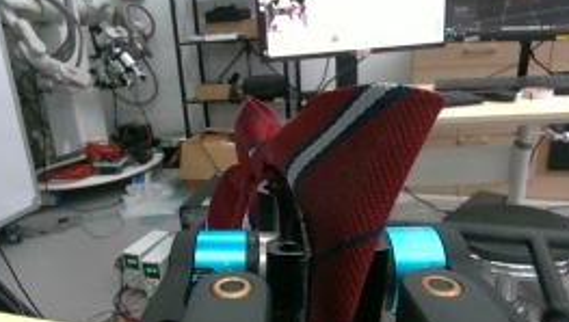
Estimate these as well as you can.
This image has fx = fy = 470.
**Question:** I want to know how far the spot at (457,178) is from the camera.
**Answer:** Its depth is about 1.83 metres.

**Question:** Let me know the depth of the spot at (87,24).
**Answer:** The depth is 2.80 metres.

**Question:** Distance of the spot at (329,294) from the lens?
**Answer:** 0.08 metres from the camera.

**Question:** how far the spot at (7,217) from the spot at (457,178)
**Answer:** Roughly 1.97 metres in a straight line.

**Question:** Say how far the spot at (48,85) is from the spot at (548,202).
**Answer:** About 2.62 metres.

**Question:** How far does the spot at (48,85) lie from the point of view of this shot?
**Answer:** 2.53 metres.

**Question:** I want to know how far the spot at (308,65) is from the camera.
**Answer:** About 2.90 metres from the camera.

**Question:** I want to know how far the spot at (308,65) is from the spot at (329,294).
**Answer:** roughly 2.88 metres

